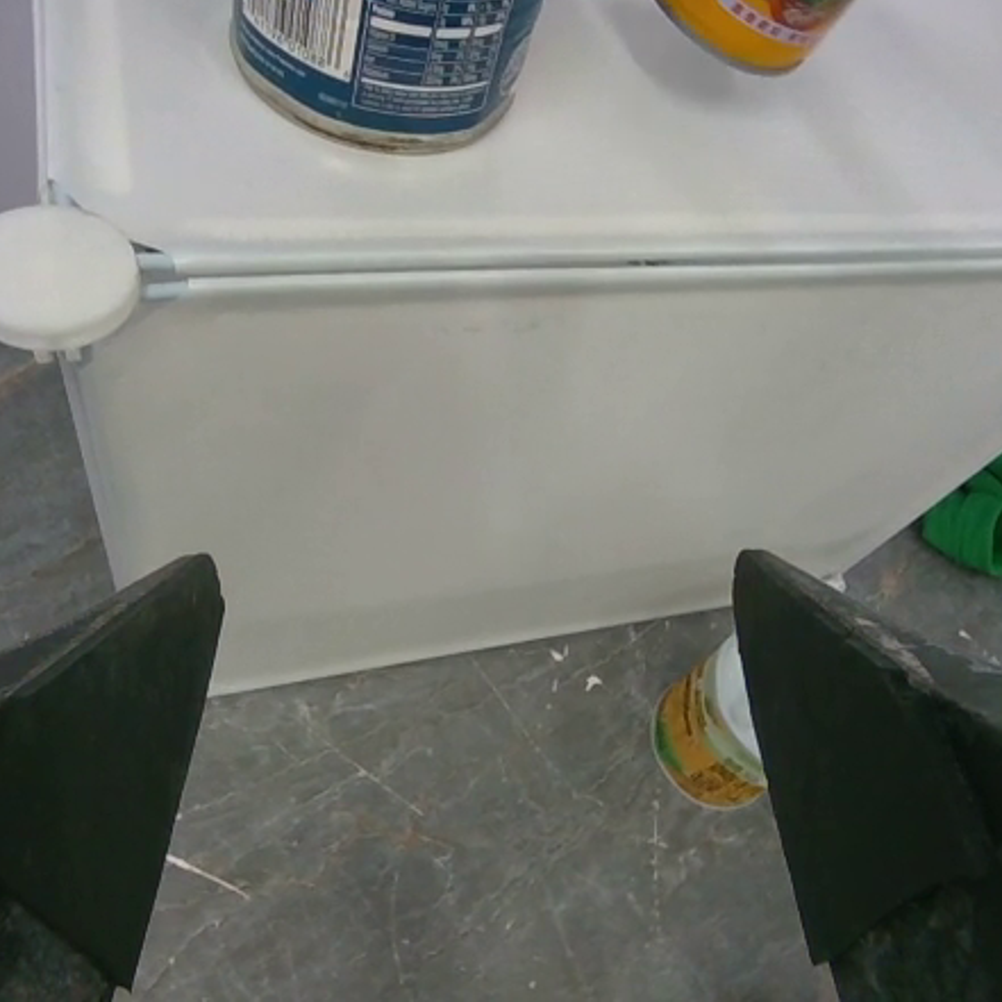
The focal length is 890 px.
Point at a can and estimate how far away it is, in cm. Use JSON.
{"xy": [385, 23], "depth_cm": 21.2}
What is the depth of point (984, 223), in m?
0.288
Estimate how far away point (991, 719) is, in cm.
7.8
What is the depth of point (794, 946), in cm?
44.8
